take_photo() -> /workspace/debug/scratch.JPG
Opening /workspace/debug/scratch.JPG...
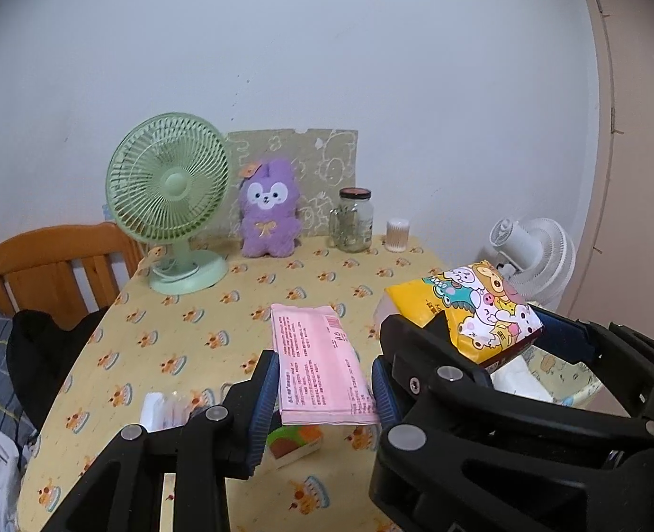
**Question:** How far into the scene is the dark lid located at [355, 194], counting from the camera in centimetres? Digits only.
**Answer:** 62

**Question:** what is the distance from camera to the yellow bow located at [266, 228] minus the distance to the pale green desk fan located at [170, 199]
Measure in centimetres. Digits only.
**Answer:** 23

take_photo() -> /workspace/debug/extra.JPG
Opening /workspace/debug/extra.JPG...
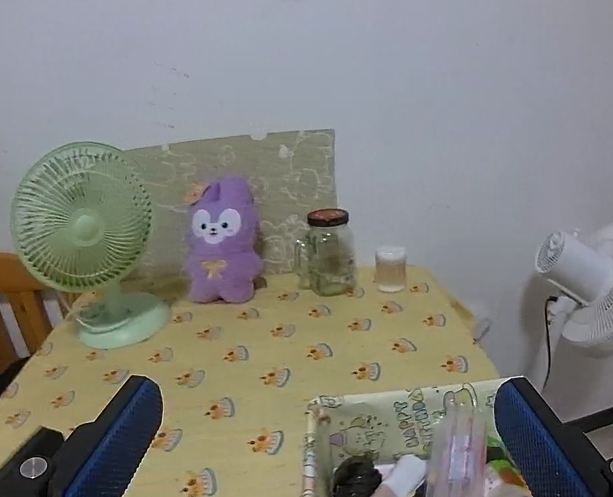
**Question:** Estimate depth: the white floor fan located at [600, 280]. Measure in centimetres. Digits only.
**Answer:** 63

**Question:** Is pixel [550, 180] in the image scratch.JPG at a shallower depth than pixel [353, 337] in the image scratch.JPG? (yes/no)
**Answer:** No.

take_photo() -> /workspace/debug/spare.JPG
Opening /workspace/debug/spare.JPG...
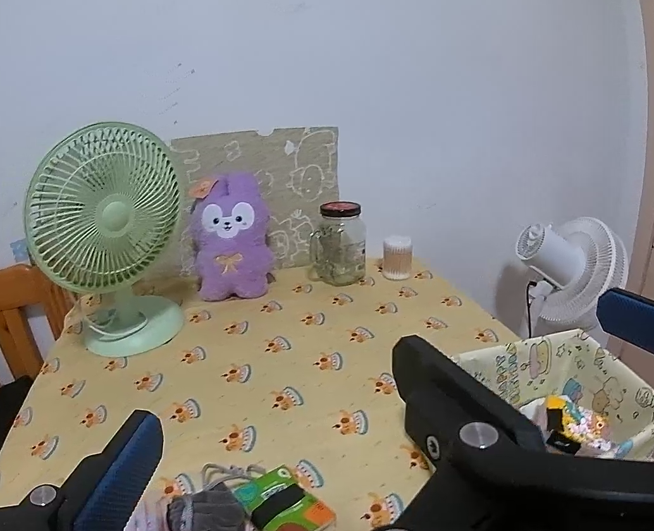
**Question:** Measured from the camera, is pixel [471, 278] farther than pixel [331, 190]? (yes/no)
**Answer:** Yes.

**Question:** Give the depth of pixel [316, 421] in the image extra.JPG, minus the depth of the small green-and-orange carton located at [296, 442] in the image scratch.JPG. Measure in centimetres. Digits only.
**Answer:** 7

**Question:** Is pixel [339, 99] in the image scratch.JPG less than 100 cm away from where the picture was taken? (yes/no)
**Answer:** Yes.

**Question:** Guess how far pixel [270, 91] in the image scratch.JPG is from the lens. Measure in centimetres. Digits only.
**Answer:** 59

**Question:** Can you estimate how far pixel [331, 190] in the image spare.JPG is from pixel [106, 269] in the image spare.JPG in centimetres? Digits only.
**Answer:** 46

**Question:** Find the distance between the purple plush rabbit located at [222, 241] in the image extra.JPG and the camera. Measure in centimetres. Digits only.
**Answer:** 69

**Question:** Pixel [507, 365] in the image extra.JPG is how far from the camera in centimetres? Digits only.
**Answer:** 93

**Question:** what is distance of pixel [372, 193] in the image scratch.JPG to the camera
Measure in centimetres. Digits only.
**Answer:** 74

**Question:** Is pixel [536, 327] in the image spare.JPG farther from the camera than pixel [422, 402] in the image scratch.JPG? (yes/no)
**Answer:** Yes.

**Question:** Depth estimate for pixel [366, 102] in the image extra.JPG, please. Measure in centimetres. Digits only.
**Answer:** 71

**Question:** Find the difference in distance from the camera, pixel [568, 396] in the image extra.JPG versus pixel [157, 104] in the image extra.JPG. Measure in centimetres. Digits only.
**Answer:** 29

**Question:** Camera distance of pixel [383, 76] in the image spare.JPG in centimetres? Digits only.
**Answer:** 70

